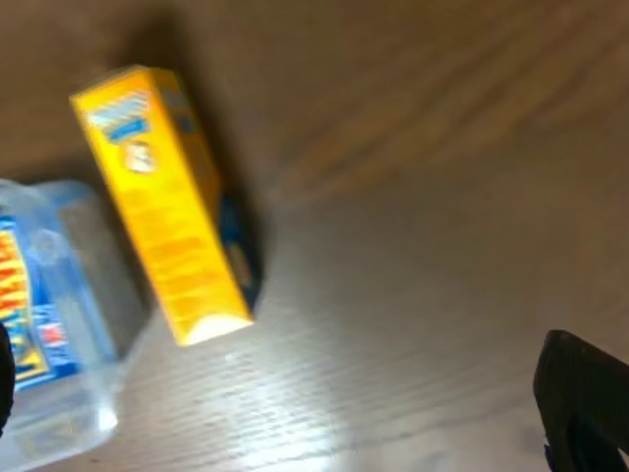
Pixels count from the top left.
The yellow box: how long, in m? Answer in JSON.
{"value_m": 0.143}
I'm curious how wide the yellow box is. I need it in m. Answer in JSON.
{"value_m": 0.060}
